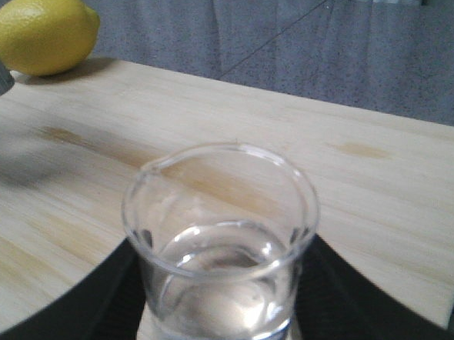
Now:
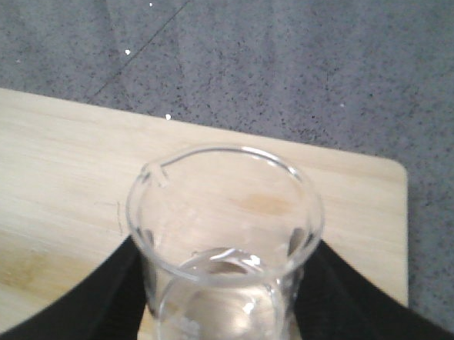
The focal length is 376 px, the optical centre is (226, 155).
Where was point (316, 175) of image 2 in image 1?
[406, 136]
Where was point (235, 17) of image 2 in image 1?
[336, 35]
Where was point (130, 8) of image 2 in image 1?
[244, 26]
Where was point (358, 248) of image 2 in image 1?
[440, 184]
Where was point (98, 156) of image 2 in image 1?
[221, 111]
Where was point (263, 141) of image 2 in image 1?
[358, 111]
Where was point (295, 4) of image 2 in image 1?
[393, 27]
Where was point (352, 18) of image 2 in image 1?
[448, 39]
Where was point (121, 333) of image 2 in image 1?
on the gripper
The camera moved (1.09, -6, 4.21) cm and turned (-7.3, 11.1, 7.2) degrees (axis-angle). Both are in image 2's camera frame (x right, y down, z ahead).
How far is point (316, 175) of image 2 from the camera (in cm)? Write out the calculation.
In image 1: (406, 136)
Lens distortion: small
With the camera's turn undone = (406, 136) rotated by (7.3, -11.1, -7.2) degrees = (319, 73)
Shift in y = 73 - 175 = -102 px
Pixels from centre = 73 - 155 = -82 px
Depth = (focal length * move down - pixels from centre * move ahead) / shift = (376 * (-6) - (-82) * 4.21) / (-102) = (-2256 - (-345.22)) / (-102) = -1910.78 / (-102) = 18.7 cm
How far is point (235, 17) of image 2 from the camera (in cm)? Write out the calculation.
In image 1: (336, 35)
Lens distortion: small
With the camera's turn undone = (336, 35) rotated by (7.3, -11.1, -7.2) degrees = (245, -24)
Shift in y = -24 - 17 = -41 px
Pixels from centre = -24 - 155 = -179 px
Depth = (focal length * move down - pixels from centre * move ahead) / shift = (376 * (-6) - (-179) * 4.21) / (-41) = (-2256 - (-753.59)) / (-41) = -1502.41 / (-41) = 36.6 cm
